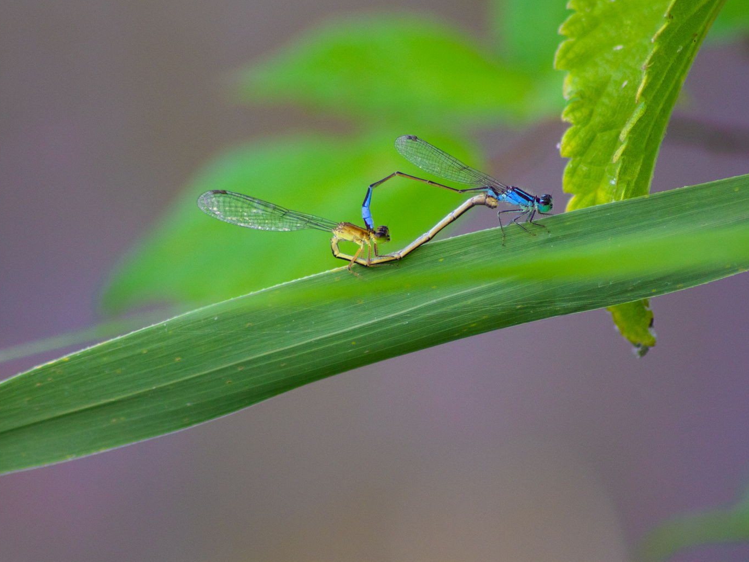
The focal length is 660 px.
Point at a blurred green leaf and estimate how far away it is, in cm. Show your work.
Position in the image: (288, 185)
Opposite edges: (104, 294), (466, 148)
Size in pixels = √((466 - 104)² + (294 - 148)²) = 390 px
True size ≈ 4.9 cm
Distance = focal length × true size / size in pixels = 660 × 4.9 / 390 = 8.3 cm
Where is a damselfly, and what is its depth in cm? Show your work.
Position in the image: (304, 220)
Opposite edges: (198, 204), (495, 207)
Size in pixels = √((495 - 198)² + (207 - 204)²) = 297 px
True size ≈ 3.5 cm
Distance = focal length × true size / size in pixels = 660 × 3.5 / 297 = 7.8 cm
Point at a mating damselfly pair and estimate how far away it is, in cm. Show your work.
Position in the image: (381, 233)
Opposite edges: (205, 212), (548, 196)
Size in pixels = √((548 - 205)² + (212 - 196)²) = 343 px
True size ≈ 4.1 cm
Distance = focal length × true size / size in pixels = 660 × 4.1 / 343 = 7.9 cm
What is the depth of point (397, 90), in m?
0.092
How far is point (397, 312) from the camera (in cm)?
4.4
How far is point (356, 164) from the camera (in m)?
0.081
